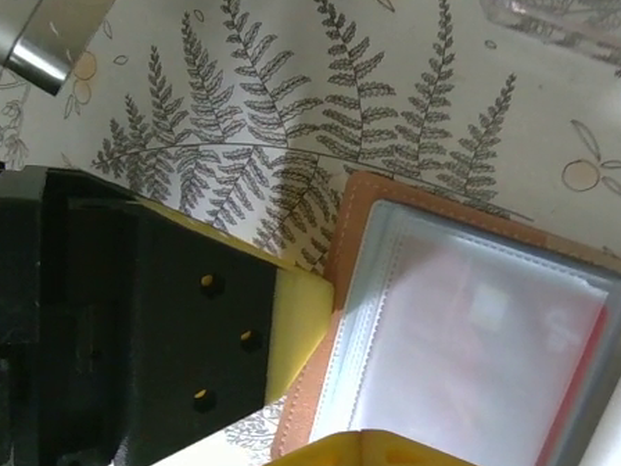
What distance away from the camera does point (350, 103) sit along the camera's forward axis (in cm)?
16.0

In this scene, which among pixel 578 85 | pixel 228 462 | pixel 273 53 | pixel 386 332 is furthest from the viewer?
pixel 228 462

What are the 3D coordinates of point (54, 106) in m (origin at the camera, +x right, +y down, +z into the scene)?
(-0.102, -0.050, 0.226)

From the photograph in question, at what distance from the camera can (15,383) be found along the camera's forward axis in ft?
0.347

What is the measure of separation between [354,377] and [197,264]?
0.064 m

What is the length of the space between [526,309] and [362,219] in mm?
54

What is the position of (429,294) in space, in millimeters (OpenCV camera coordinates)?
(31, 16, 141)

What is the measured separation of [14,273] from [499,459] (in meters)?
0.119

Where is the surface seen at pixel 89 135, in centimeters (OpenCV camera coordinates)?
(-8.5, -3.8, 21.8)

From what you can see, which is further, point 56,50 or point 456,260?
point 456,260

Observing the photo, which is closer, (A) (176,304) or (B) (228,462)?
(A) (176,304)

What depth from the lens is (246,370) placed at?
130mm

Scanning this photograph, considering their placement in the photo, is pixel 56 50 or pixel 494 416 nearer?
pixel 56 50

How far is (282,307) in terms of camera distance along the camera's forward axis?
0.132 meters

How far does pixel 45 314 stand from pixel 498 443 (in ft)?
0.363

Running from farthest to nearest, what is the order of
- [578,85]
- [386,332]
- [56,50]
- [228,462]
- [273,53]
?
[228,462] → [273,53] → [386,332] → [578,85] → [56,50]

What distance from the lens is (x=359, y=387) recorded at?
157mm

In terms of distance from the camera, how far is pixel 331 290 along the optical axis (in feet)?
0.531

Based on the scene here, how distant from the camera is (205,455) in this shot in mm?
211

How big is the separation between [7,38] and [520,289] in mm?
120

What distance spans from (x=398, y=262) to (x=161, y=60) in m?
0.112

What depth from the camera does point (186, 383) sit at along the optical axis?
0.123 m

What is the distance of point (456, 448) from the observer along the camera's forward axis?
14.1 centimetres
